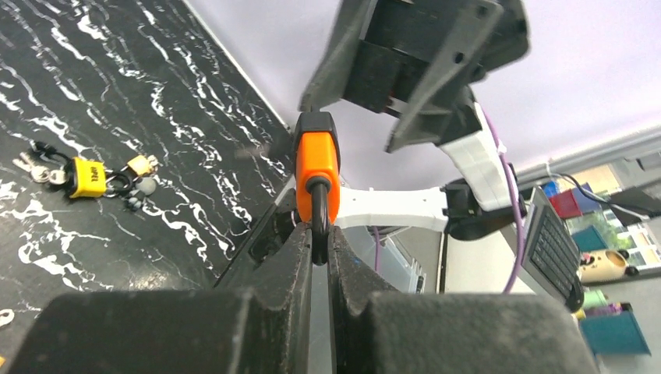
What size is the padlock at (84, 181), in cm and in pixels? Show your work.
Actual size ≈ 4.7 cm
Endpoints: (84, 160), (85, 197)
Size in the image = √((85 − 84)² + (197 − 160)²) = 37 px
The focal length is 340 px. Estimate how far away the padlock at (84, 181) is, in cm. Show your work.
Depth = focal length × actual size ÷ size in the image = 340 × 4.7 ÷ 37 = 43.2 cm
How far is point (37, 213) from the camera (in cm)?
39.4
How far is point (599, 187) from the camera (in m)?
2.973
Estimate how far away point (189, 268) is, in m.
0.514
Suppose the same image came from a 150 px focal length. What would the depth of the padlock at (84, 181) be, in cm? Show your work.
Depth = focal length × actual size ÷ size in the image = 150 × 4.7 ÷ 37 = 19.1 cm
